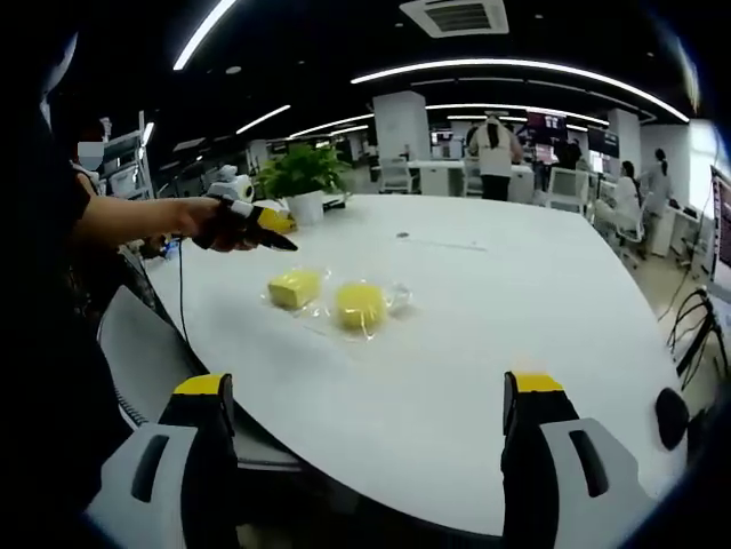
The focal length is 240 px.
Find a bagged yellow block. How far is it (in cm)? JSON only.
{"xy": [295, 288], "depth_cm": 42.2}
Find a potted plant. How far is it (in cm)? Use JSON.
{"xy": [298, 177], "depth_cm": 81.4}
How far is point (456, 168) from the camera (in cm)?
288.4
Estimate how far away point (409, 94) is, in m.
4.380
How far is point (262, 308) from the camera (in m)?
0.450
